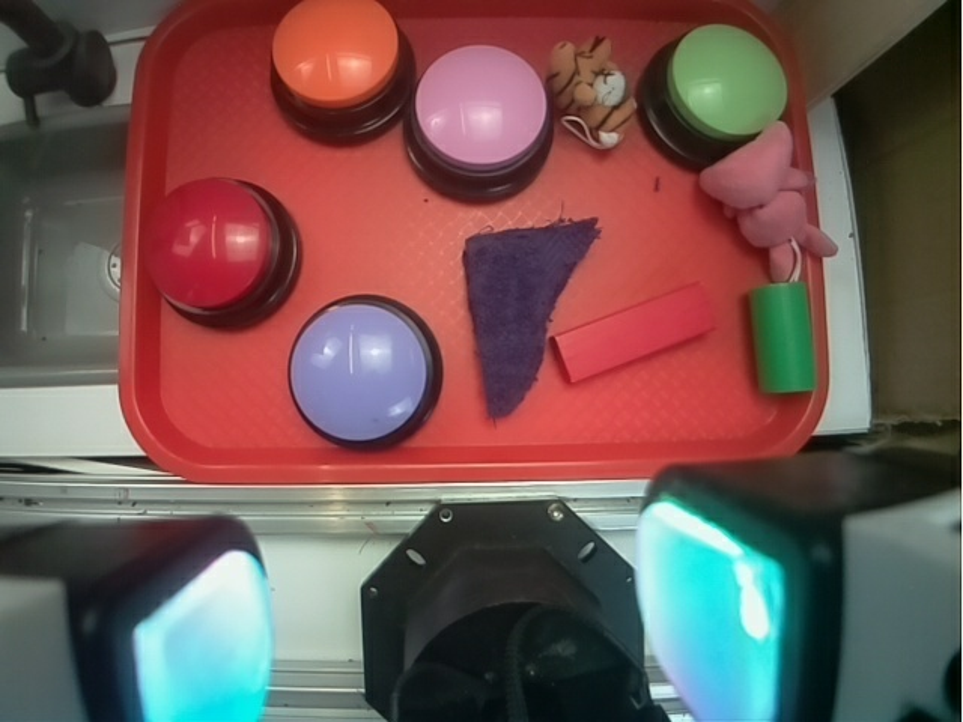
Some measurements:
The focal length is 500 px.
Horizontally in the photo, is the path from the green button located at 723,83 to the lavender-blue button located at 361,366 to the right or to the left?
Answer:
left
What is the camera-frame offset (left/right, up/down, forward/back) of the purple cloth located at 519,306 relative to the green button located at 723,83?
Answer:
11.4 cm to the left / 12.5 cm down / 1.1 cm forward
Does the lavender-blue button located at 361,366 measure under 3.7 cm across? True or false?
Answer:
false
